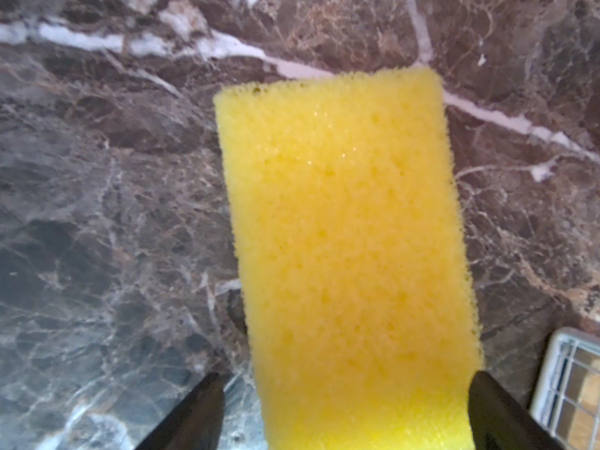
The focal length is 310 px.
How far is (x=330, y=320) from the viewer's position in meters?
0.09

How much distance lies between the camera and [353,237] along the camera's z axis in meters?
0.09

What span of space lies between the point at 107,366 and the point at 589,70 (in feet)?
0.67

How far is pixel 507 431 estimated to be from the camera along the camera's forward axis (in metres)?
0.07

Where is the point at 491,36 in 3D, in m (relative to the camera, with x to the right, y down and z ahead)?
(0.075, -0.068, 0.109)

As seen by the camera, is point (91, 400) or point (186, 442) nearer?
point (186, 442)

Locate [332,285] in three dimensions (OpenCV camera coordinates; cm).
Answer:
(1.0, 1.6, 9.1)

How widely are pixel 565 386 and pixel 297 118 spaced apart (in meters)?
0.13

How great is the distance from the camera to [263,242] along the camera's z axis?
0.09m

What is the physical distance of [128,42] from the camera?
108 mm

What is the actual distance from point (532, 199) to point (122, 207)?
14.7cm

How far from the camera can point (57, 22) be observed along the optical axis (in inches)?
4.23

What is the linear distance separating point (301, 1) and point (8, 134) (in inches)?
3.96

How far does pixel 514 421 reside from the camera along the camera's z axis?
68 millimetres

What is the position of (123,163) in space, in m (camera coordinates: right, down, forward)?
(-0.055, -0.019, 0.109)

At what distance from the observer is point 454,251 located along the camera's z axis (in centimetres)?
9.0

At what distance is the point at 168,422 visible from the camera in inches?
3.21

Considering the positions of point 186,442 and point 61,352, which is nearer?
point 186,442

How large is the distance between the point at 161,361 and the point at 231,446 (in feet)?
0.12

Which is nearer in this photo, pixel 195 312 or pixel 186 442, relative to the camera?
pixel 186 442

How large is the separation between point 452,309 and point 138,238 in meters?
0.10
